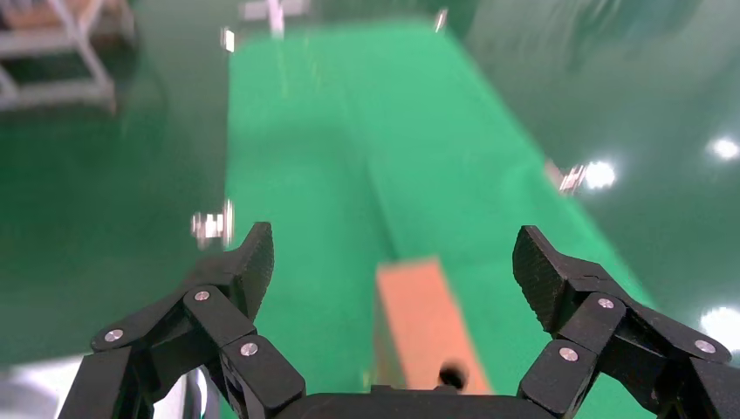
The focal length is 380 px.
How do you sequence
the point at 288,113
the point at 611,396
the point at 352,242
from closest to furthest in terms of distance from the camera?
the point at 611,396, the point at 352,242, the point at 288,113

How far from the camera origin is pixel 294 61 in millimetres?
1047

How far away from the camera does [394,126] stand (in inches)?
33.41

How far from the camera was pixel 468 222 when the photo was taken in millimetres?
670

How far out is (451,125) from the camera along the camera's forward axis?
2.754 feet

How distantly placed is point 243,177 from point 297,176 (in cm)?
11.2

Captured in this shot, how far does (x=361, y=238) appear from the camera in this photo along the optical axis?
66.3 cm

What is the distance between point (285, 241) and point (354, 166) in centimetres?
21.6

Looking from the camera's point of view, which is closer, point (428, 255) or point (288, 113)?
point (428, 255)

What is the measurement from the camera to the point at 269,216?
0.710 meters

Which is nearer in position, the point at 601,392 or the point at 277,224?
the point at 601,392

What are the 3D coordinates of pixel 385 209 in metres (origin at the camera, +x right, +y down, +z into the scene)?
(0.023, -0.009, 0.703)

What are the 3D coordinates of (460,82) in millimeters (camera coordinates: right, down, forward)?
(216, -323, 933)

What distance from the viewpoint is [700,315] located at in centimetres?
54.3

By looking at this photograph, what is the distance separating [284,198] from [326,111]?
276 millimetres

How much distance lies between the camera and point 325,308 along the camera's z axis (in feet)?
1.917

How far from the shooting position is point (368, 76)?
0.975 m

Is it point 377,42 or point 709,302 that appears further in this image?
point 377,42

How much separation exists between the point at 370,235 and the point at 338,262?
0.249ft

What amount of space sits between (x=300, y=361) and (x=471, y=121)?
60.4 cm

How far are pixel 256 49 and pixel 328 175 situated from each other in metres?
0.588

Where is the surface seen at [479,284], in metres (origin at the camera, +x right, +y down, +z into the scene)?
(0.166, 0.109, 0.590)

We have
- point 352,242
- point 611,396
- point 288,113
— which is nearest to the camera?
point 611,396
